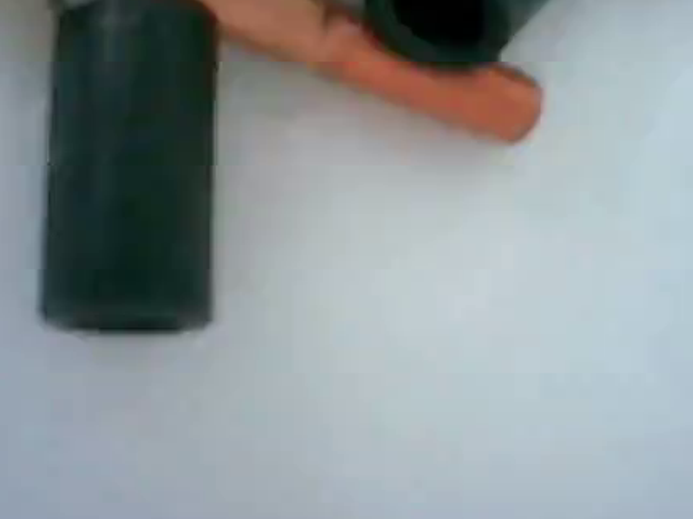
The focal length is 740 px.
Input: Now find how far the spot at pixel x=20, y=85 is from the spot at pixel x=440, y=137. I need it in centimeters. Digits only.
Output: 11.7
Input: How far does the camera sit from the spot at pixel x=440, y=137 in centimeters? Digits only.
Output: 19.7
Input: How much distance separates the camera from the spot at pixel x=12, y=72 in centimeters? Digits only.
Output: 19.7
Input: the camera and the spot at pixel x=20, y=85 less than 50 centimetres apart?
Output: yes
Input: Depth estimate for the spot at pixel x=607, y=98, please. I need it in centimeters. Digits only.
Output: 19.4
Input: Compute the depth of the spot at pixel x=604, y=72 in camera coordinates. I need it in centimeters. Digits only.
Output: 19.3
